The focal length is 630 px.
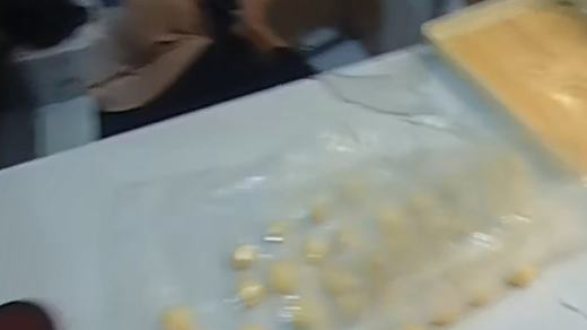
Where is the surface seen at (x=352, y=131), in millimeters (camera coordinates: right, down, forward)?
(67, -38, 699)

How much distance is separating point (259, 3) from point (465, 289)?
1107 millimetres

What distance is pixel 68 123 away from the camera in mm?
1924

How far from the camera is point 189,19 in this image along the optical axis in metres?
1.299

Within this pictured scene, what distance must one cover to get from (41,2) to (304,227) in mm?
1569

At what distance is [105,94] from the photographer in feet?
4.402

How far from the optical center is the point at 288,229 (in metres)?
0.614

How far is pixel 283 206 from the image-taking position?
63.2 centimetres

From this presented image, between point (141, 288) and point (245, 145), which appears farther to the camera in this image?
point (245, 145)

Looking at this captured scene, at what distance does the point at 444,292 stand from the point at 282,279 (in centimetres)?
14.5

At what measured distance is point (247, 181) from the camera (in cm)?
65.5

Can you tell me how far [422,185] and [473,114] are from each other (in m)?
0.128

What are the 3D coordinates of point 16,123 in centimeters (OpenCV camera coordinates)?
(-74.3, -11.5, 176.6)

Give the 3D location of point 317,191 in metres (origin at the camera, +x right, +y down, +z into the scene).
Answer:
(0.026, 0.026, 0.647)

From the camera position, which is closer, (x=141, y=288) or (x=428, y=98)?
(x=141, y=288)

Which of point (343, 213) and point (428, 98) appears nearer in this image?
point (343, 213)

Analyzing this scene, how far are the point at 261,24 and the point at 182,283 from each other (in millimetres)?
1014

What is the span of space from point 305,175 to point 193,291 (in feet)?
0.531

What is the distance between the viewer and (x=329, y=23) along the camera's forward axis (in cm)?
200.3

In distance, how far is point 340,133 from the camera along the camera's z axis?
69.6 cm

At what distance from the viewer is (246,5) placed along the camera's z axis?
1503 millimetres
